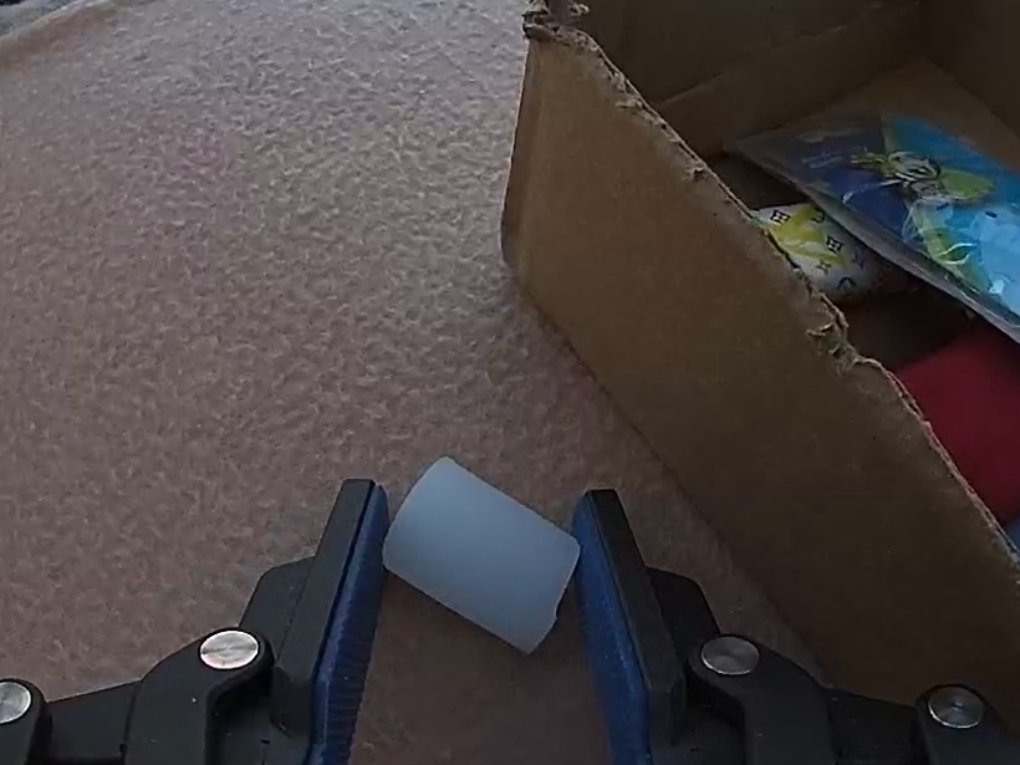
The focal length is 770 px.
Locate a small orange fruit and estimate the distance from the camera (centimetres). This photo doesn't show any small orange fruit.
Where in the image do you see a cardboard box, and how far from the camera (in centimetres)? x=673, y=304, 10.4 cm
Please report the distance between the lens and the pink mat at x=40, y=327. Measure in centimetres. ~14.2 cm
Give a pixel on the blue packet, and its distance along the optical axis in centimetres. x=996, y=229, 12.4 cm
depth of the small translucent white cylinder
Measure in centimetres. ~11.6 cm
